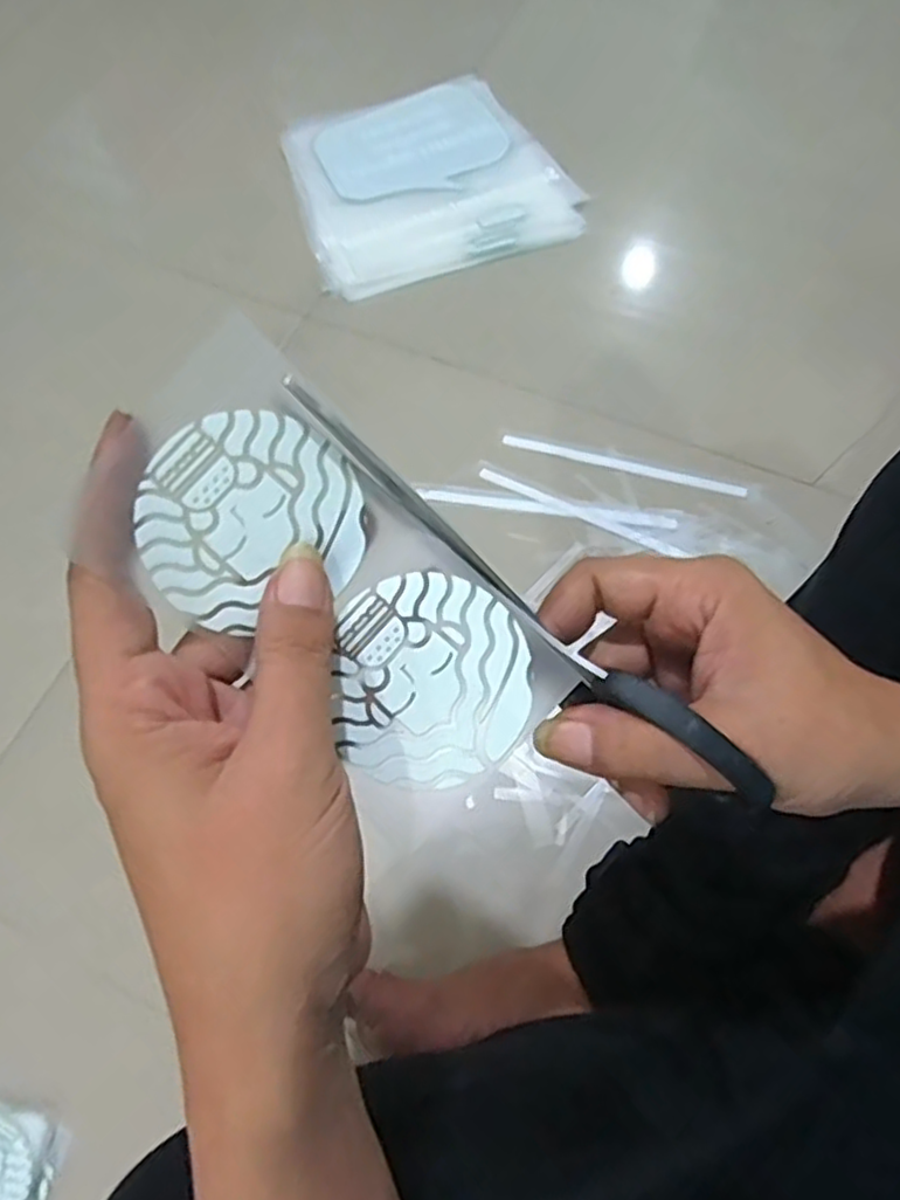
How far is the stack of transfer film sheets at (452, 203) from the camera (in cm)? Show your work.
Endpoints: (319, 270), (585, 193)
Physical size ≈ 30.5 cm
Size in pixels = √((585 − 319)² + (270 − 193)²) = 277 px
Focal length ≈ 790 px
Distance from the camera = focal length × physical size ÷ size in pixels = 790 × 30.5 ÷ 277 = 87.0 cm
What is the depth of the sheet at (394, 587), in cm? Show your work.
Endpoints: (153, 396), (552, 826)
Physical size ≈ 18.2 cm
Size in pixels = √((552 − 153)² + (826 − 396)²) = 587 px
Distance from the camera = focal length × physical size ÷ size in pixels = 790 × 18.2 ÷ 587 = 24.5 cm
